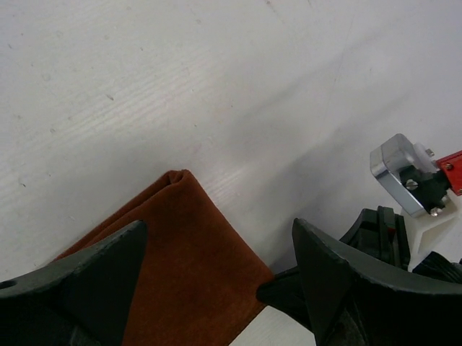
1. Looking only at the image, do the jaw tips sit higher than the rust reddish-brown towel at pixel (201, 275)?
yes
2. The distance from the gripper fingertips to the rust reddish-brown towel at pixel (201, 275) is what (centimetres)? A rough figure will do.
roughly 10 cm
